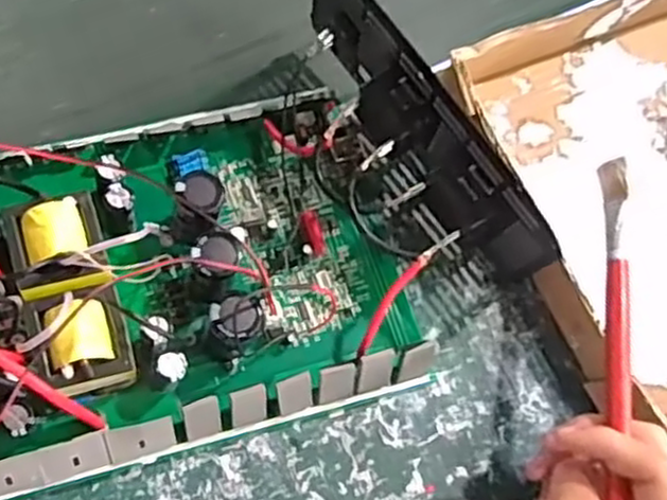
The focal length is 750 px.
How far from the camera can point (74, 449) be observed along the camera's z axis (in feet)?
1.072

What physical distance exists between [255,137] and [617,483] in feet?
0.827

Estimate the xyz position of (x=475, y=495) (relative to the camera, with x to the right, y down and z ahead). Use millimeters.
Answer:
(70, 126, 385)

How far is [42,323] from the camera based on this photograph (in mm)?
333

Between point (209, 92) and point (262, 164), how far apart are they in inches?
2.60

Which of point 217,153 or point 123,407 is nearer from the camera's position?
point 123,407

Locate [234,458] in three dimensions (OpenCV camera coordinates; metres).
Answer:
(-0.050, 0.105, 0.362)

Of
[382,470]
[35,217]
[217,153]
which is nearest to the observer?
[35,217]

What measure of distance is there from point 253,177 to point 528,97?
0.176 metres

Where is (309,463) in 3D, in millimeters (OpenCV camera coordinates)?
(-13, 108, 370)

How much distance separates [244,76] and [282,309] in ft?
0.509

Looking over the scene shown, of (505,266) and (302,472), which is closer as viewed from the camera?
(302,472)

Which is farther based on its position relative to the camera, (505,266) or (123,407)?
(505,266)

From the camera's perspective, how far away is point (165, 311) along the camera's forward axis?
374 mm

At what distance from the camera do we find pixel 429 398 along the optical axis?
1.308 feet

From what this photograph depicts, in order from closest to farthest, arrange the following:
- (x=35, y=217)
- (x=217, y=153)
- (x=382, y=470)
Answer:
(x=35, y=217) → (x=382, y=470) → (x=217, y=153)

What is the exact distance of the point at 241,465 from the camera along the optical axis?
361 mm

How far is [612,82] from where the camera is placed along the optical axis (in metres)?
0.499

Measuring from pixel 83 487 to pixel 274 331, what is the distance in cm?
12.4

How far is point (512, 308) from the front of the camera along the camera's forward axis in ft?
1.408

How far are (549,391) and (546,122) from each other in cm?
16.3

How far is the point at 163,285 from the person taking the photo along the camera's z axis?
1.234ft

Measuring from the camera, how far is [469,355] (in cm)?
41.4
